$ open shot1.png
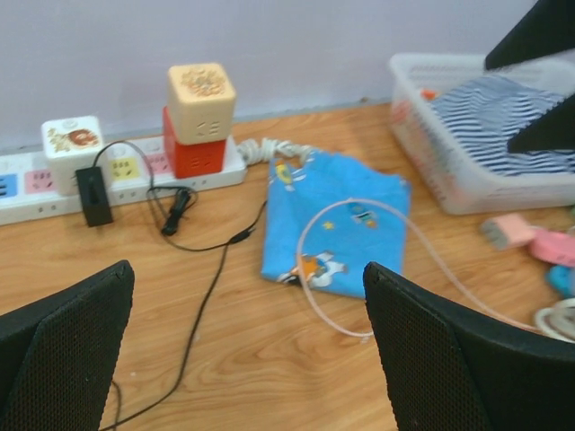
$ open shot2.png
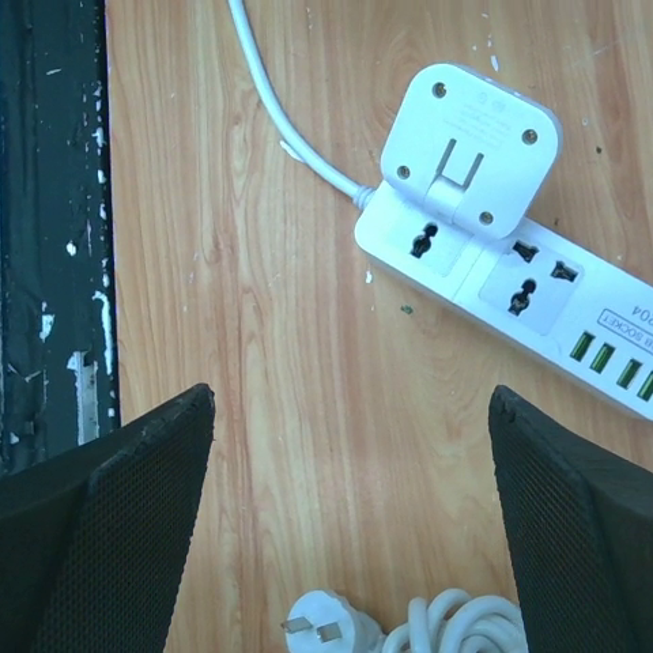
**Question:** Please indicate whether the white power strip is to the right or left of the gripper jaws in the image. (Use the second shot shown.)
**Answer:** right

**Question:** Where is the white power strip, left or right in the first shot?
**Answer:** left

